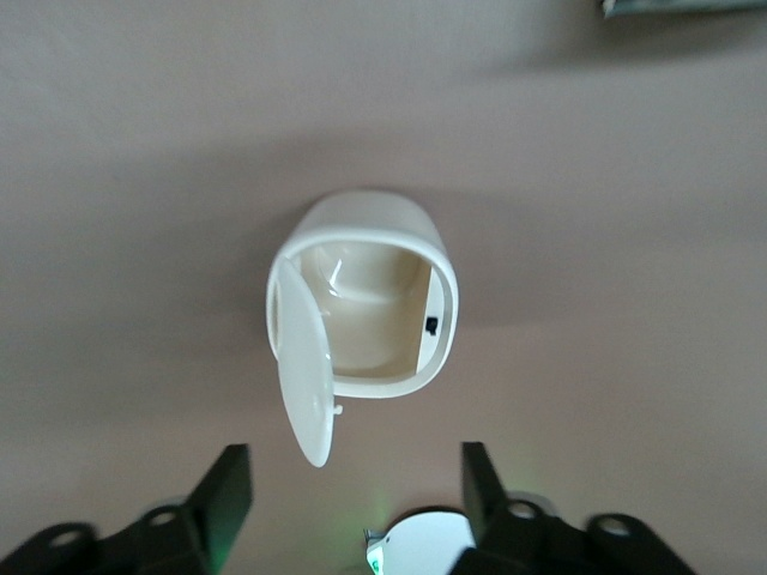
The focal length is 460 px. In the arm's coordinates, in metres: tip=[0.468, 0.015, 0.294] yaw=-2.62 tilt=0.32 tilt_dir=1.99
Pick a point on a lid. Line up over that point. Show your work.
Lid: at (302, 338)
Where the gripper would land: (388, 206)
Offset right in the image: about -0.054 m
Offset up in the image: about -0.047 m
Image right, in the arm's axes = (cos(yaw), sin(yaw)) = (cos(-2.62), sin(-2.62)) = (-0.867, -0.498)
Image up, in the arm's axes = (-sin(yaw), cos(yaw)) = (0.498, -0.867)
Move = offset right * image right + offset up * image up = -0.054 * (-0.867, -0.498) + (-0.047) * (0.498, -0.867) = (0.023, 0.068) m
New position = tip + move = (0.468, 0.015) + (0.023, 0.068) = (0.491, 0.083) m
Length of the move = sqrt(0.023^2 + 0.068^2) = 0.072 m
Lined up to begin with (within 0.02 m)? 0.072 >= 0.02, so no
